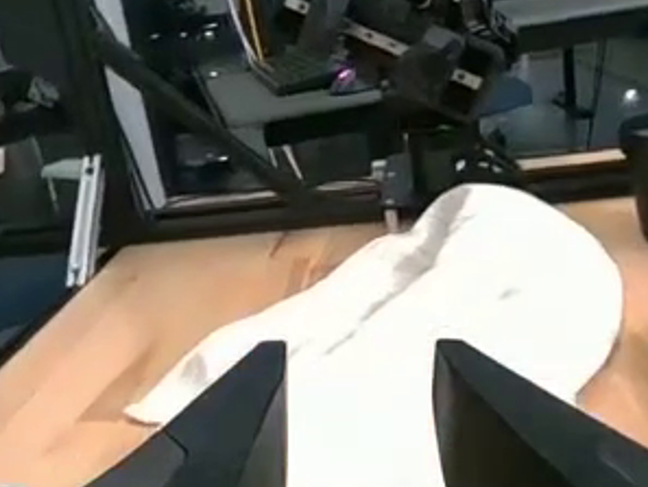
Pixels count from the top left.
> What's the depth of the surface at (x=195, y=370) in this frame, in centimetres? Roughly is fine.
It's roughly 50 cm from the lens.
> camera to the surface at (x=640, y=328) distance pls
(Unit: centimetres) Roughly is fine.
It's 48 cm away.
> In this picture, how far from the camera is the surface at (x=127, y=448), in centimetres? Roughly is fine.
43 cm from the camera.
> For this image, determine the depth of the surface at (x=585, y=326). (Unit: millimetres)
I'd estimate 449 mm.
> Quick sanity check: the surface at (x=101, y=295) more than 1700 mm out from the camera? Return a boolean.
false
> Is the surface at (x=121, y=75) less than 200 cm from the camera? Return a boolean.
true
